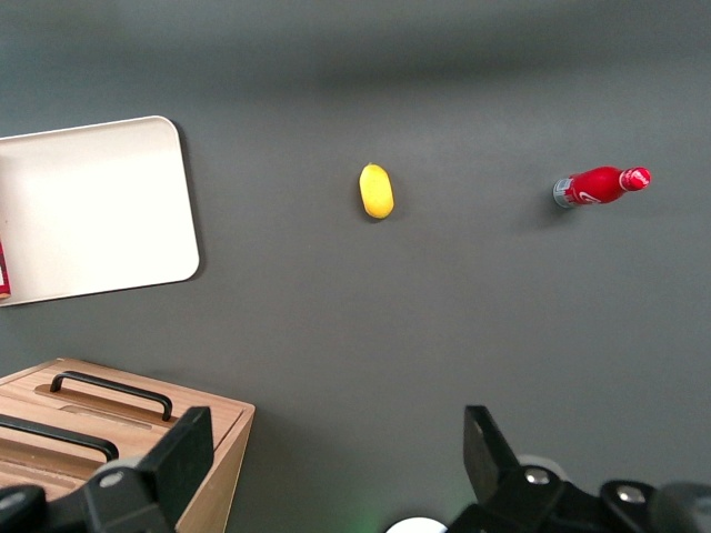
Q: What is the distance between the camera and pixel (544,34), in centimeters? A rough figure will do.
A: 67 centimeters.
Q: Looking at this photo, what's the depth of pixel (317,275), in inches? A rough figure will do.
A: 27 inches.
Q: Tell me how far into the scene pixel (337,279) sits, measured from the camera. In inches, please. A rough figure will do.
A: 27 inches.
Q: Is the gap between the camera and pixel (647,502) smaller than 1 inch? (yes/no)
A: No.
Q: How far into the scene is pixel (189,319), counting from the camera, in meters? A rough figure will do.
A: 0.70 meters.
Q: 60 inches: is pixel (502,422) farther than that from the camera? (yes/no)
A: No.
